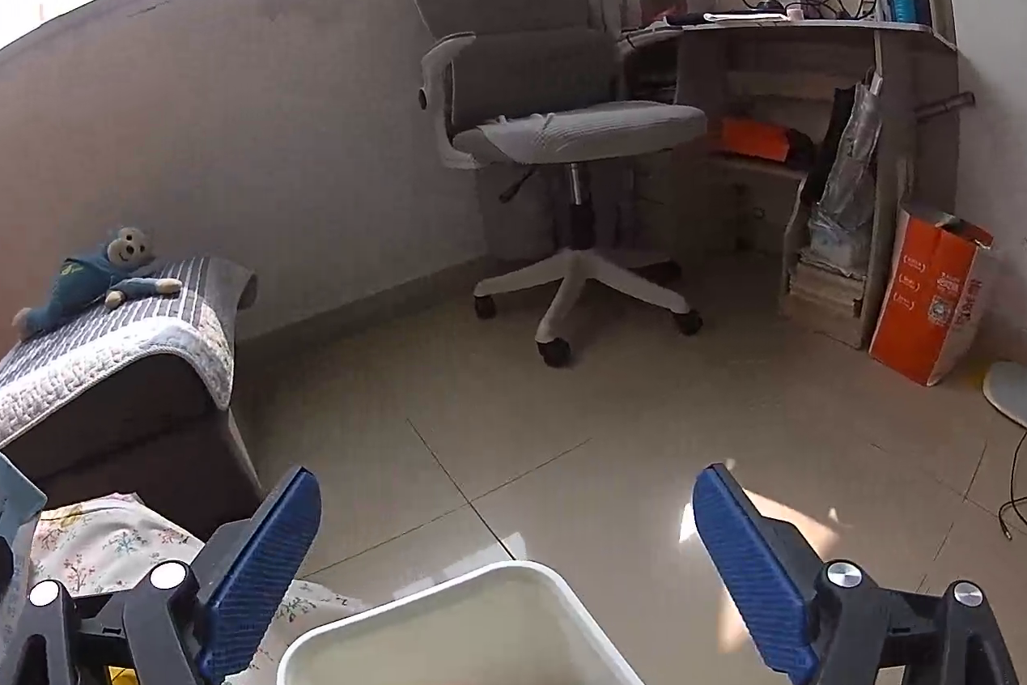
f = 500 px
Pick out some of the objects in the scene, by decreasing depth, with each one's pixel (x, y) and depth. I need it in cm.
wooden desk: [783, 72], 106.7 cm
clear plastic packaging: [840, 223], 85.1 cm

